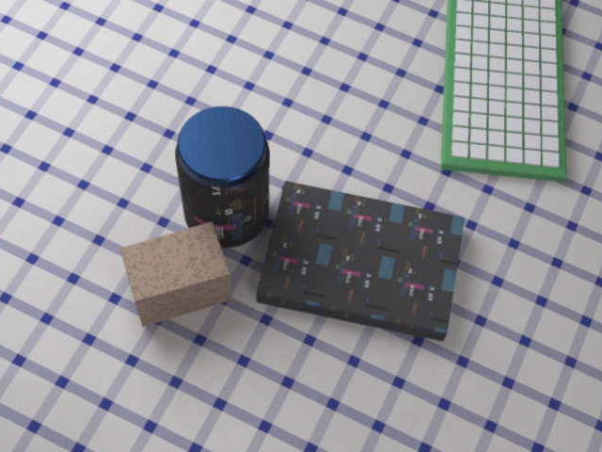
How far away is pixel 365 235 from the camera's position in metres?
0.96

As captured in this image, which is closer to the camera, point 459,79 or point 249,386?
point 249,386

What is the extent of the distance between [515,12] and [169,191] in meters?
0.44

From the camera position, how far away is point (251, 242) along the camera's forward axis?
97.6 cm

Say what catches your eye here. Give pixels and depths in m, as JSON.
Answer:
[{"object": "box", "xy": [177, 273], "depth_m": 0.890}, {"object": "book", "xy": [362, 261], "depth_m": 0.946}, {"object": "jar", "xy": [224, 173], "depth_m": 0.855}]

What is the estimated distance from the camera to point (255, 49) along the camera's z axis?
3.553 feet

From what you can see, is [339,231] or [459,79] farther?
[459,79]

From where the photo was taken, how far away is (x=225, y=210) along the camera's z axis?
895 millimetres

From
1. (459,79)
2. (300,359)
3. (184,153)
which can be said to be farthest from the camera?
(459,79)

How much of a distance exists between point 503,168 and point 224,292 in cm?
31.9

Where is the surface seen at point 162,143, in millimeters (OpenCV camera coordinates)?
(-145, -86, 1024)

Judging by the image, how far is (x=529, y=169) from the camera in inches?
39.72

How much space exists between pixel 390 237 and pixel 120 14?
1.333 ft

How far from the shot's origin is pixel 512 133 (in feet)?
3.36

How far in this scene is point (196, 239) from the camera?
2.973ft

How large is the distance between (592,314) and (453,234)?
15.6cm

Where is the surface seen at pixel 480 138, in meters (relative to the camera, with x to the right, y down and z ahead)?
(0.188, -0.091, 1.020)

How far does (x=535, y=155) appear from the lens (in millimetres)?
1013
